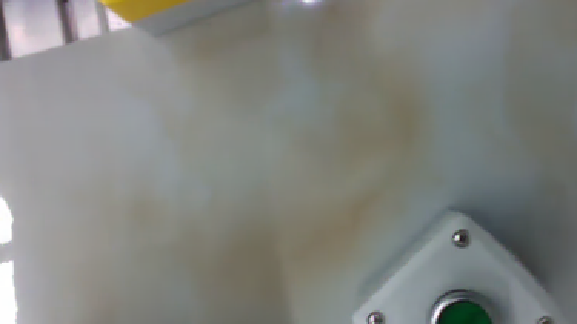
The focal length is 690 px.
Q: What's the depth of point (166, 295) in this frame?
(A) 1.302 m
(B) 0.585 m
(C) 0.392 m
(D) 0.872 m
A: C
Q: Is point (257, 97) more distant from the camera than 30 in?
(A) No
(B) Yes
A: A
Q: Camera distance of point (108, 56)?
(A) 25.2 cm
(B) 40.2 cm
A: B
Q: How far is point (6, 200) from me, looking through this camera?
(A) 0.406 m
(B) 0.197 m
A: A
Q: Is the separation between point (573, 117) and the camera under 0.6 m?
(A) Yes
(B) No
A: A
